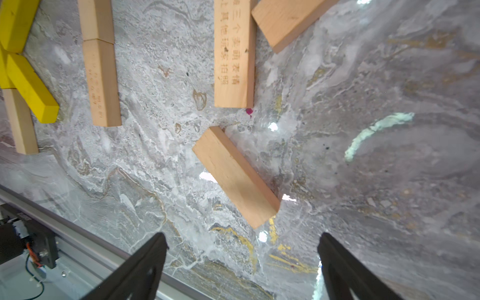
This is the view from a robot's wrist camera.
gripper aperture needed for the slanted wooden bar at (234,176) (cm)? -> 2.7
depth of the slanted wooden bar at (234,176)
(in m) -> 0.123
